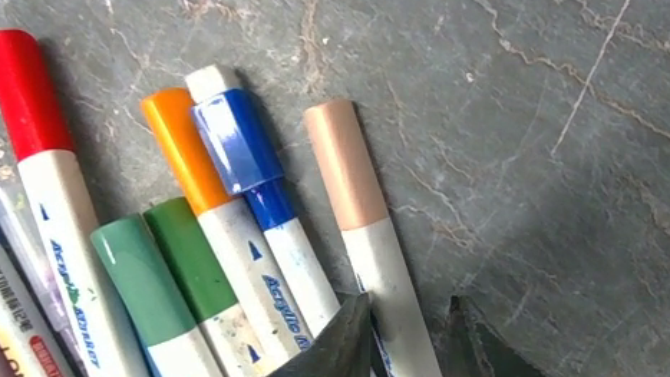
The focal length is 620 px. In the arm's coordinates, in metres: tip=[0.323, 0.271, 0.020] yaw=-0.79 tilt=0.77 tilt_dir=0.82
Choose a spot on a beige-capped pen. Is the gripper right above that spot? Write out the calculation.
Beige-capped pen: at (346, 158)
Going straight down, the gripper lands at: (411, 303)
Offset right in the image: about -0.016 m
Offset up in the image: about 0.035 m
Image right, in the arm's axes = (cos(yaw), sin(yaw)) = (cos(-0.79), sin(-0.79)) = (0.704, -0.710)
Image up, in the arm's axes = (-sin(yaw), cos(yaw)) = (0.710, 0.704)
Move = offset right * image right + offset up * image up = -0.016 * (0.704, -0.710) + 0.035 * (0.710, 0.704) = (0.014, 0.036) m
Goal = tip + move = (0.323, 0.271) + (0.014, 0.036) = (0.337, 0.307) m
Distance to move = sqrt(0.014^2 + 0.036^2) = 0.039 m
Lined up (within 0.02 m)? 0.039 >= 0.02, so no
